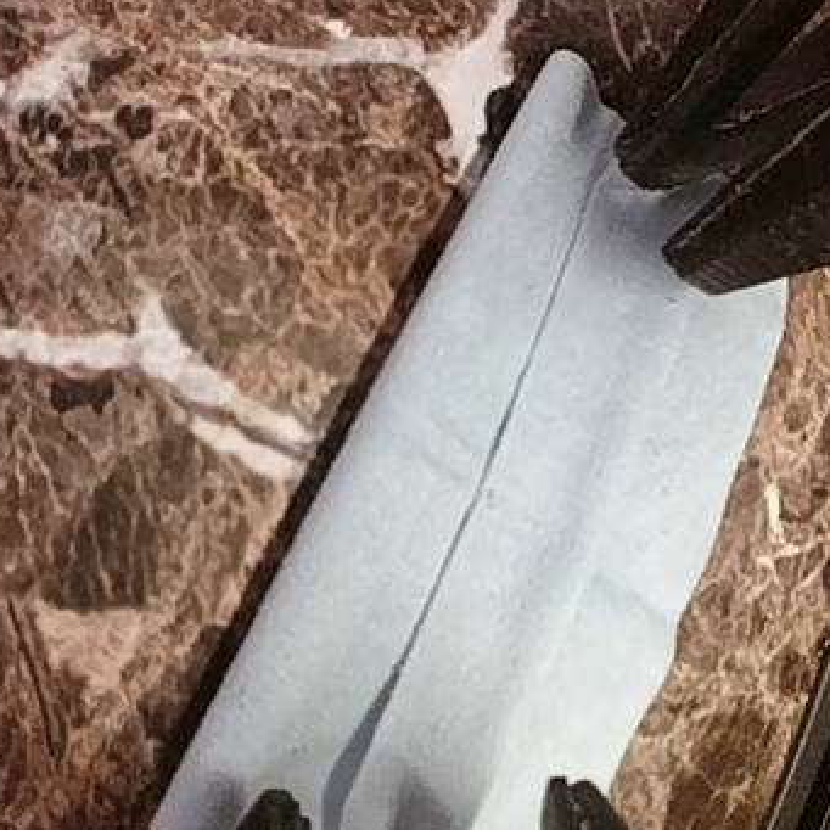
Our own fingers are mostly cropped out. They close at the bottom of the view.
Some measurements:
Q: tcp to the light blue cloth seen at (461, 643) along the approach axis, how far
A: 1.1 inches
